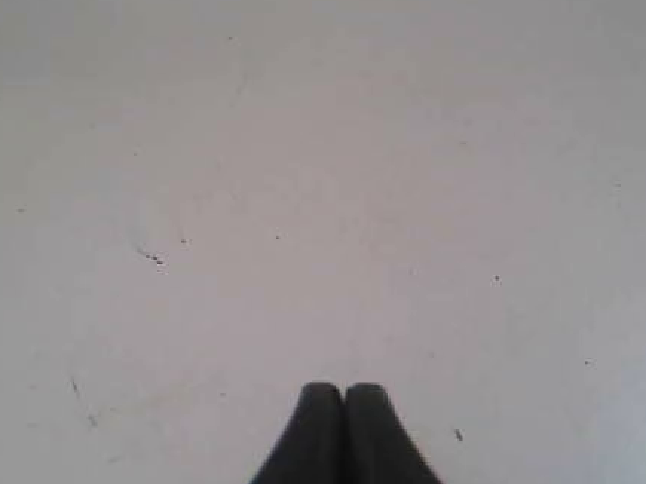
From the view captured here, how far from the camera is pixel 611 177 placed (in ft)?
1.240

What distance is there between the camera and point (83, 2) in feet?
1.541

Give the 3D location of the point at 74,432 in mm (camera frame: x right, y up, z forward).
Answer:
(-83, -64, 246)

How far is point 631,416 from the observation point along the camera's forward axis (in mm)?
270

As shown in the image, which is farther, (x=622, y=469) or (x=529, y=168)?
(x=529, y=168)

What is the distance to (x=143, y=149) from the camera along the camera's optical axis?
1.189 feet

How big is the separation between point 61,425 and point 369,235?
150mm

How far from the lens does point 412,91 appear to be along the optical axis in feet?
1.393

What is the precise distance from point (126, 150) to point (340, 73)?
5.51 inches

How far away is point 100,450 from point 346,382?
8.8 cm

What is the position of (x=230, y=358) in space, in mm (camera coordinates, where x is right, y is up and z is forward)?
(-34, -44, 273)

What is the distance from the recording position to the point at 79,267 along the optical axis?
30.1cm

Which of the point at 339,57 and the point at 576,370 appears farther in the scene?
the point at 339,57

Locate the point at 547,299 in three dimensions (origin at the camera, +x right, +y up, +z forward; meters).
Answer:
(0.095, -0.024, 0.310)

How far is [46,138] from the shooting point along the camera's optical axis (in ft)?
1.187

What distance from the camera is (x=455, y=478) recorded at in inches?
9.68

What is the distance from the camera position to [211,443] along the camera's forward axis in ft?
0.812

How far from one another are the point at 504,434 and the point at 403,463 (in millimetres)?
182

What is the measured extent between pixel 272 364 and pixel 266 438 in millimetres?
31

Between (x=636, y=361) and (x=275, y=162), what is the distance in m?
0.187
